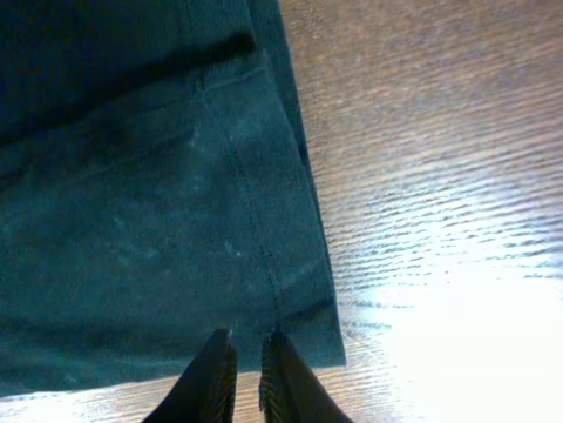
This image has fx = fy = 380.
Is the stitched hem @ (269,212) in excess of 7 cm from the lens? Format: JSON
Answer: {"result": true}
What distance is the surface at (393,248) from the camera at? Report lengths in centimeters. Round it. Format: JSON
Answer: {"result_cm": 16}
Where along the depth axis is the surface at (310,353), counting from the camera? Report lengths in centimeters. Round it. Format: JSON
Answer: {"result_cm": 17}
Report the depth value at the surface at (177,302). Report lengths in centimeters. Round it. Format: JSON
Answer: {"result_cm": 17}
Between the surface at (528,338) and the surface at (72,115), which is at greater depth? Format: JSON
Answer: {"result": "surface at (528,338)"}
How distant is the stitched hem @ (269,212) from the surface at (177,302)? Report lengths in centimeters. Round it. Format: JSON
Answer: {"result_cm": 6}
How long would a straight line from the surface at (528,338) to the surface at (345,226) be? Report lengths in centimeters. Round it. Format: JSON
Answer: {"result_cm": 10}
